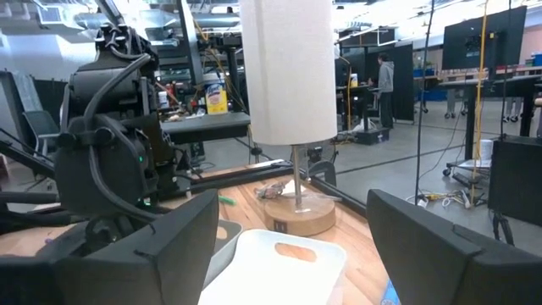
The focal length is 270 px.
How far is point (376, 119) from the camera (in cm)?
519.8
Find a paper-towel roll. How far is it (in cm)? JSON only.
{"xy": [289, 49], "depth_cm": 39.5}
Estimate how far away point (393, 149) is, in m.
4.33
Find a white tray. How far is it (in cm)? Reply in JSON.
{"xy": [266, 278], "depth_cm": 31.9}
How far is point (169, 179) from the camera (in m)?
0.73
